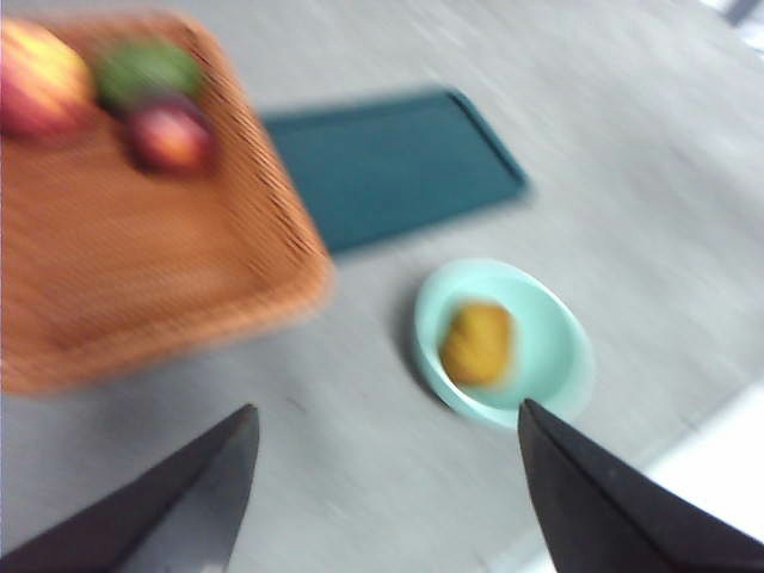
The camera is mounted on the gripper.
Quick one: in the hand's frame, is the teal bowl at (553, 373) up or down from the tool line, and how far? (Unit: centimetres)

It's 12.4 cm down in the gripper's frame.

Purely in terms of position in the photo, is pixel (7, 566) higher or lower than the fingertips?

Pixel (7, 566) is lower in the photo.

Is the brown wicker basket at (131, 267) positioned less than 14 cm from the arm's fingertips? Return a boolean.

False

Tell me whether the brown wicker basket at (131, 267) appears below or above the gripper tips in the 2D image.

In the 2D image, the brown wicker basket at (131, 267) is above the gripper tips.

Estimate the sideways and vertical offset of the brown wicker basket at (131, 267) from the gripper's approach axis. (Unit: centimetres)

Shift 17.5 cm left and 4.5 cm down.

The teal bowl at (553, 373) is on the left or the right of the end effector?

That's right.

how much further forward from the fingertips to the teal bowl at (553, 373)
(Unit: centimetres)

24.1 cm ahead.

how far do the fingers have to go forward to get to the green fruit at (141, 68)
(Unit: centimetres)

Approximately 31.8 cm.

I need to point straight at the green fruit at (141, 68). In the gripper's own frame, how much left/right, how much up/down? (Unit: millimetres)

Go 181 mm left and 82 mm up.

